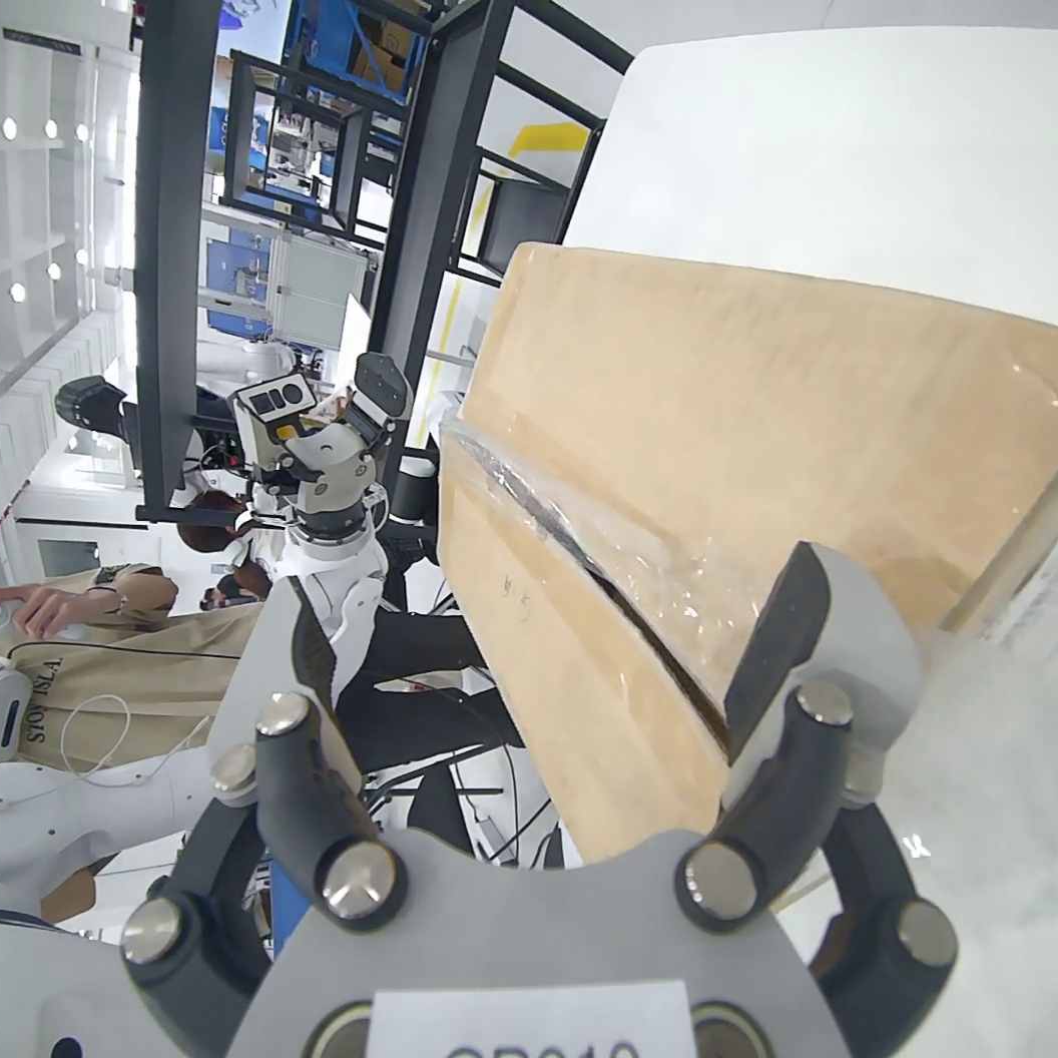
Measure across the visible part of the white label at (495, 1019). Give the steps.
Physical size ≈ 3.2 cm
Opposite edges: (371, 1019), (690, 1019)
Apparent size = 690 - 371 = 319 px
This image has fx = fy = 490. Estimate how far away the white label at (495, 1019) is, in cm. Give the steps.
Distance = focal length × physical size / apparent size = 490 × 3.2 / 319 = 4.9 cm
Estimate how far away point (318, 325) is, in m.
3.203
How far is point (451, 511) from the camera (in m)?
0.355
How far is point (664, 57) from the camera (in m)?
0.432
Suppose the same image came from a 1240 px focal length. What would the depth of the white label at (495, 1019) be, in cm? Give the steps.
Distance = focal length × physical size / apparent size = 1240 × 3.2 / 319 = 12.4 cm
